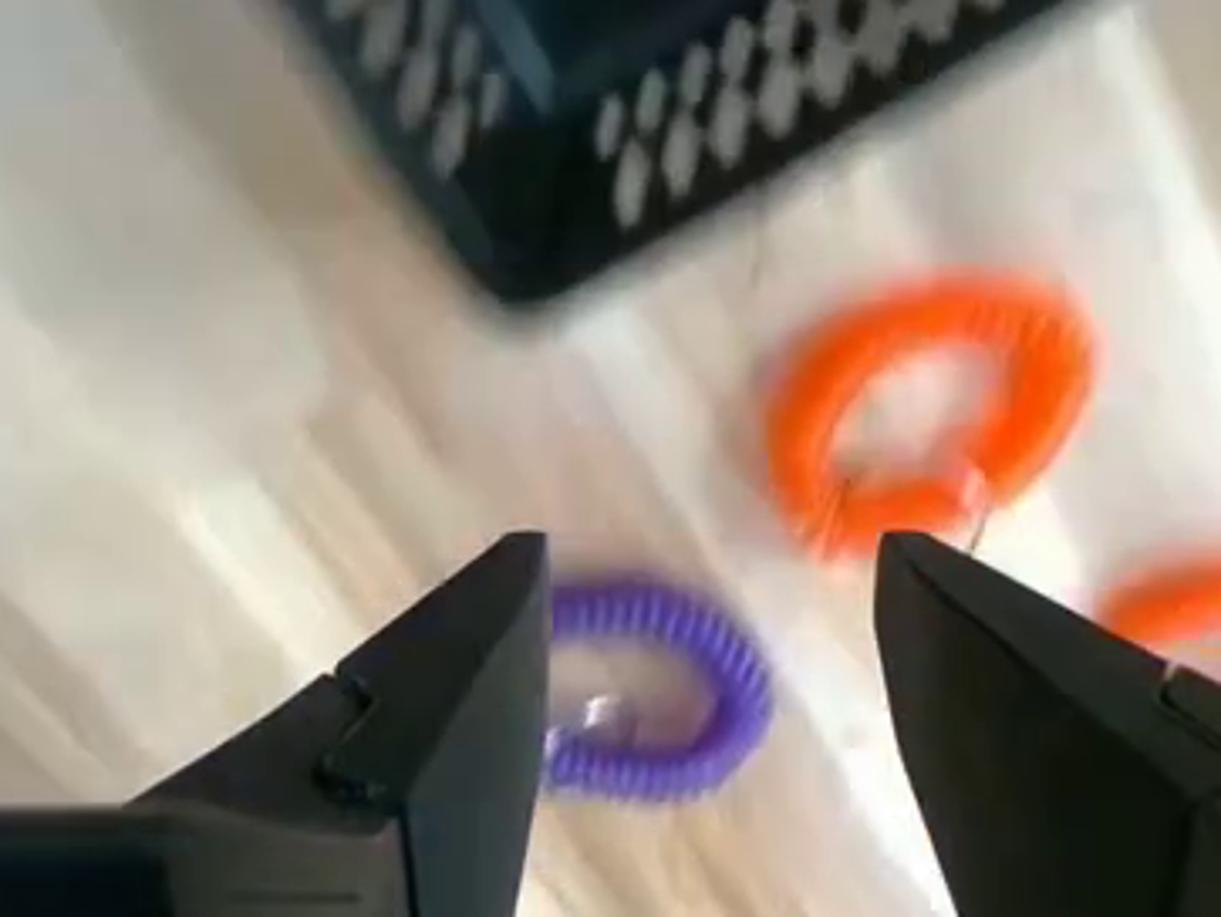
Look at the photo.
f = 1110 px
the on-screen vertical direction for getting the orange keychain at x=1006, y=315 to the black basket at x=595, y=75 is up
To place the orange keychain at x=1006, y=315 at the purple spring keychain at x=618, y=605, the robot would have to move it horizontally to the left in the image.
The photo shows the black basket at x=595, y=75, relative to the orange keychain at x=1006, y=315, on the left.
the on-screen vertical direction for getting the black basket at x=595, y=75 to the purple spring keychain at x=618, y=605 is down
